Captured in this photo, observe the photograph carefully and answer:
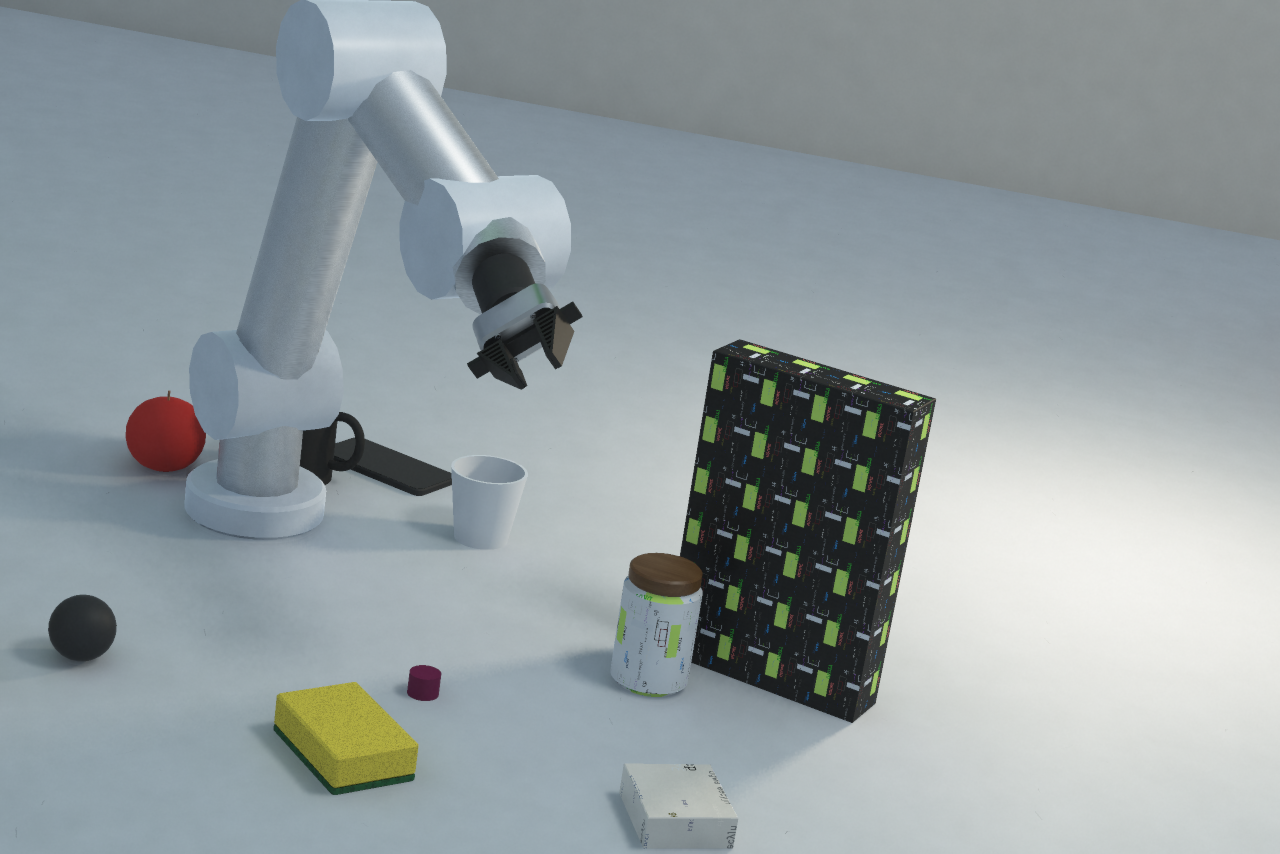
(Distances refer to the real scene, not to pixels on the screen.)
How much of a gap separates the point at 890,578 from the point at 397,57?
63.5cm

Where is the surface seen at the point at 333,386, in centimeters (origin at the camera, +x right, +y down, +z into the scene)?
(-30.2, -4.0, 219.2)

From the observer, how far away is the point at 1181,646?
7.452ft

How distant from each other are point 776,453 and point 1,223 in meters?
1.51

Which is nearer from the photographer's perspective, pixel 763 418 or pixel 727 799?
pixel 727 799

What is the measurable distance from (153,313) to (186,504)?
63.7cm

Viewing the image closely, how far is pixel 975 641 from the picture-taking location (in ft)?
7.25

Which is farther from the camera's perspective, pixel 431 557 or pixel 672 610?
pixel 431 557

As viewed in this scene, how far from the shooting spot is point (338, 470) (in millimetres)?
2341

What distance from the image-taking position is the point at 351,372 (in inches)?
106.11

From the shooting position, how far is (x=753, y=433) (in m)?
1.98

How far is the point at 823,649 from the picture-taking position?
1997 millimetres

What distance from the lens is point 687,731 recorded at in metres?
1.94

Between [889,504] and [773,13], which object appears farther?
[773,13]

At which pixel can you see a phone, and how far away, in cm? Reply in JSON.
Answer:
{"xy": [394, 468], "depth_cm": 239.9}

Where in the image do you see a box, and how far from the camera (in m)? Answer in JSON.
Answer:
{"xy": [802, 523], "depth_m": 1.978}

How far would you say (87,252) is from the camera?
2998 millimetres

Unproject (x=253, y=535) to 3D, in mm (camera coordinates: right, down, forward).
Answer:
(-380, 107, 2186)

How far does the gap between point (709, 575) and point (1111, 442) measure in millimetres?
992
